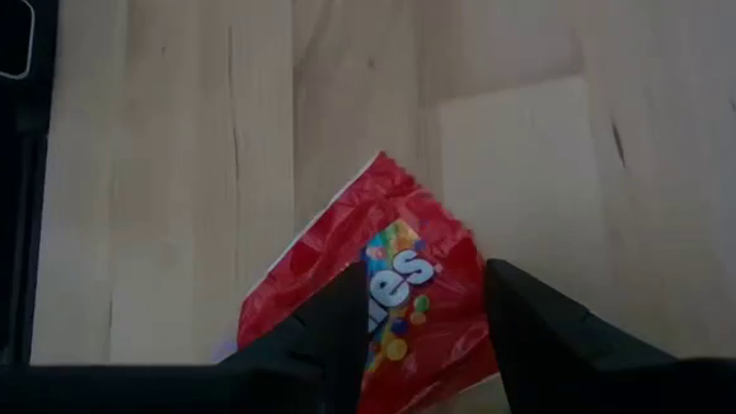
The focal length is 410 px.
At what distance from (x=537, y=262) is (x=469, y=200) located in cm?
2.3

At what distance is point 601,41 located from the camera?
9.9 centimetres

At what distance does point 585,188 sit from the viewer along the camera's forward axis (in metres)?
0.097

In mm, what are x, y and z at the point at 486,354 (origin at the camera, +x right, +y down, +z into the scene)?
(29, 36, 100)

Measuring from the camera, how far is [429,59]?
117 mm

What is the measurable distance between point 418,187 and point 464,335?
0.132 feet

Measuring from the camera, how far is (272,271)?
0.131m

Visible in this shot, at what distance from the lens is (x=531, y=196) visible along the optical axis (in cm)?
10.2

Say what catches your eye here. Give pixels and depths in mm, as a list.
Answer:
- red candy packet (381, 299): 108 mm

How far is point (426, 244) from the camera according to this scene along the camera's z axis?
0.107m

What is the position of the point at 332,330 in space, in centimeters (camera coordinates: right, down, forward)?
(-0.6, 2.0, 6.8)

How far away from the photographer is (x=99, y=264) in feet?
0.550

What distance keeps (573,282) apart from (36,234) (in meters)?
0.220

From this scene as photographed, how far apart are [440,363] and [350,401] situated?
3.2cm

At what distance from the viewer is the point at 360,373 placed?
3.48 inches

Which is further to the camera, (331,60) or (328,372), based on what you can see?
(331,60)

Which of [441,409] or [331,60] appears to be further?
[331,60]

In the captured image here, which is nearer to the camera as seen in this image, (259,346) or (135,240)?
(259,346)
